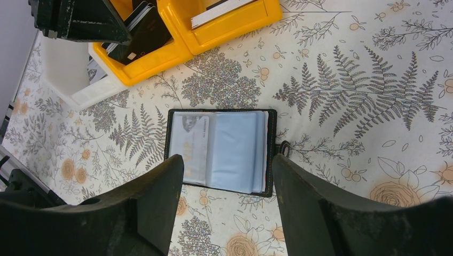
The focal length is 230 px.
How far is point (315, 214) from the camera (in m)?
0.07
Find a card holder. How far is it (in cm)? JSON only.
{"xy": [271, 113], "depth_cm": 27.3}
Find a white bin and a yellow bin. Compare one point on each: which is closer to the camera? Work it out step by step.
White bin: pixel (65, 53), depth ≈ 40.4 cm
Yellow bin: pixel (258, 13), depth ≈ 26.9 cm
Depths: 26.9 < 40.4
Answer: yellow bin
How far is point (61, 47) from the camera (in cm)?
39.9
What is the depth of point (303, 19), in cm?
27.7
